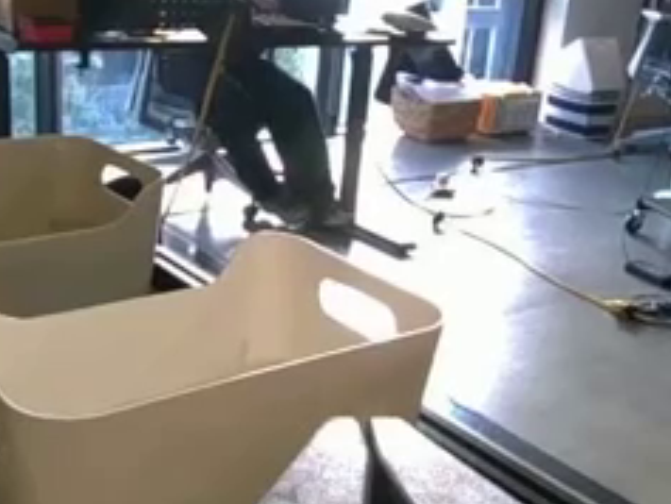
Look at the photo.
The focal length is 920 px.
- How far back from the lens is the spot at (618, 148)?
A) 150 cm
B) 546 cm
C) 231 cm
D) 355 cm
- B
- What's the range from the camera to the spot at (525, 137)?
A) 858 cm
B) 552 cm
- B
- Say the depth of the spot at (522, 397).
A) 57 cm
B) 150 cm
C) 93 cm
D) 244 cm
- D
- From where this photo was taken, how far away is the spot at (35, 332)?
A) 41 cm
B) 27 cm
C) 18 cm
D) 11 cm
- A
